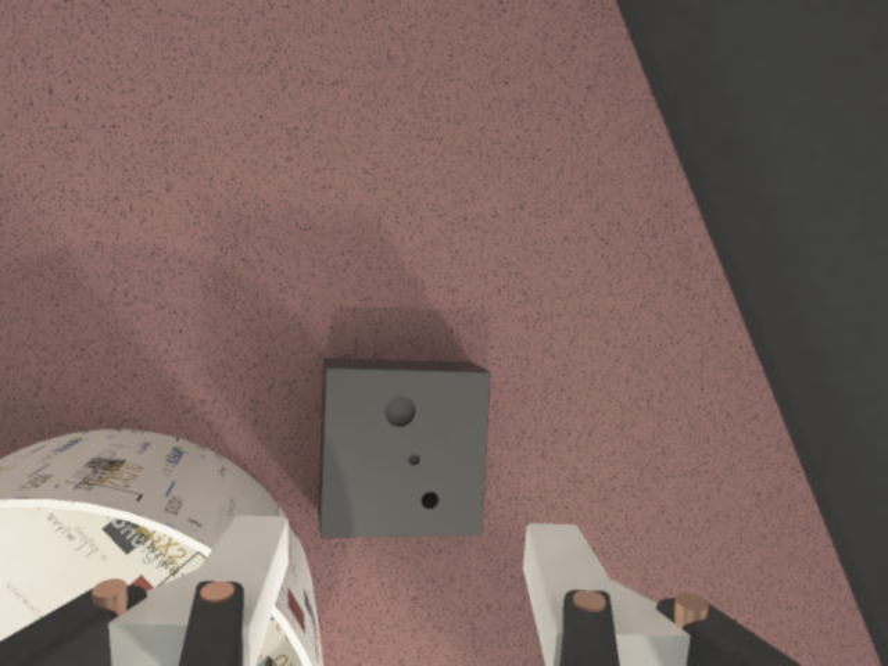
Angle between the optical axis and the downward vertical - 12 degrees
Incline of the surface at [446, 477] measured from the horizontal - 0 degrees
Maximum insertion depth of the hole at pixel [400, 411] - 0.7 cm
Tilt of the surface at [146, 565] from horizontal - 0 degrees
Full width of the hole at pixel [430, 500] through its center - 0.9 cm
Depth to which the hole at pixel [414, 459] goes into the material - 0.5 cm
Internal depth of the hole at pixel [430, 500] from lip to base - 1.6 cm
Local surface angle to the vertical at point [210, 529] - 1 degree
